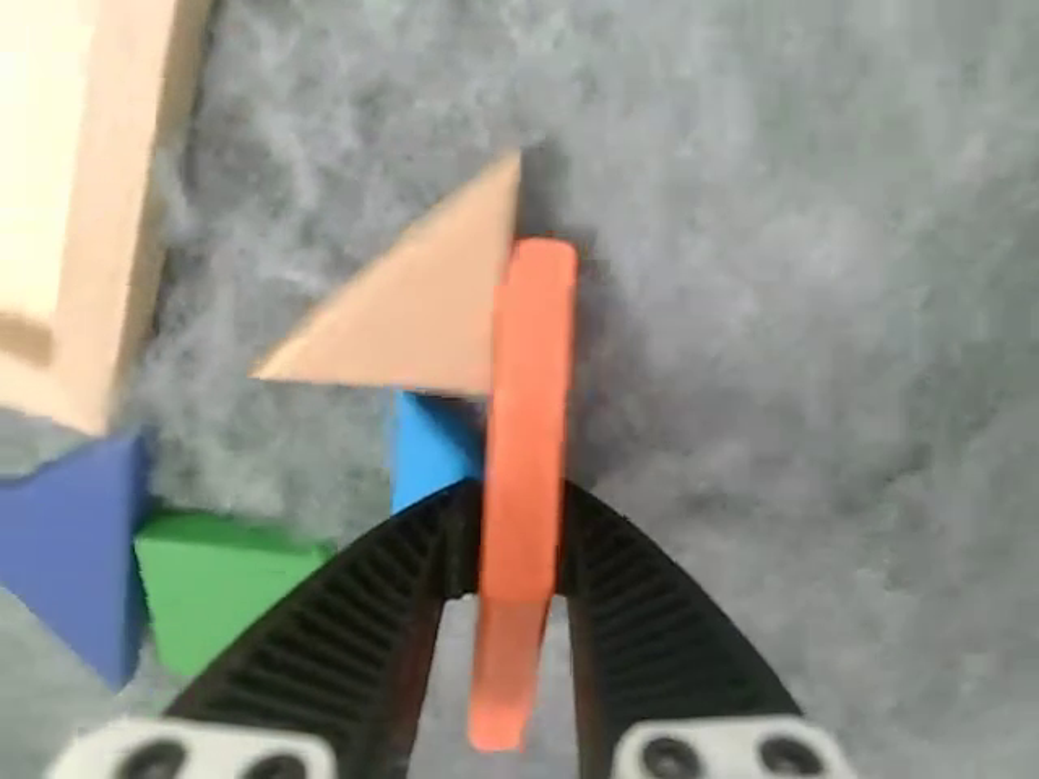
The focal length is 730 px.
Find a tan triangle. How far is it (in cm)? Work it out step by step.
Pixel: (406, 309)
Endpoints: (380, 257), (489, 383)
Size in the image = √((489 - 380)² + (383 - 257)²) = 167 px
Physical size ≈ 2.4 cm
Distance = focal length · physical size / size in the image = 730 · 2.4 / 167 = 10.5 cm
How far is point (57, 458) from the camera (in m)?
0.130
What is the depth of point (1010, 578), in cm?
12.6
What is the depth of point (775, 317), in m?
0.107
